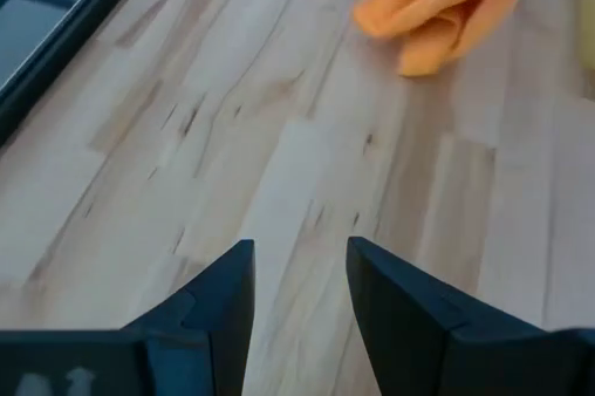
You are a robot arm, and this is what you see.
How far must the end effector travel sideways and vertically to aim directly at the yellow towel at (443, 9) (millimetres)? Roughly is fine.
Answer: 141 right, 89 up
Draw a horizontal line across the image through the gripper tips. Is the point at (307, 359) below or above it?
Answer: below
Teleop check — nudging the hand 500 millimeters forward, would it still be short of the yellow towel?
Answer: no
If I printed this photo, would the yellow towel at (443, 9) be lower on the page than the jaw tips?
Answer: no
